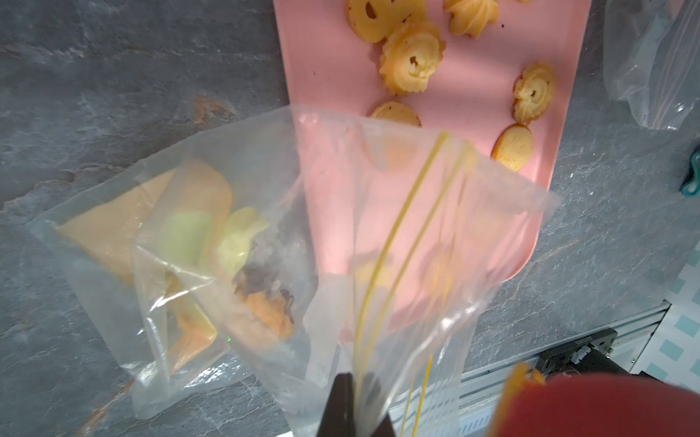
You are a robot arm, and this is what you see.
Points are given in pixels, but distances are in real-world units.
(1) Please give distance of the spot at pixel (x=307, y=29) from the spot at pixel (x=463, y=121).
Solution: The distance is about 4.8 in.
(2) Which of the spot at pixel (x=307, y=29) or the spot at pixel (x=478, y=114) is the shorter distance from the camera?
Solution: The spot at pixel (x=307, y=29), by the look of it.
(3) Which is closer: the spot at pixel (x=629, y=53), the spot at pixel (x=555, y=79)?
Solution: The spot at pixel (x=629, y=53) is in front.
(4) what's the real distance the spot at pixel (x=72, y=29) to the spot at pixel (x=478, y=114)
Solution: Looks like 9.0 in.
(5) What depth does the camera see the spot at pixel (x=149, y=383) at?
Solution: 7.5 in, roughly.
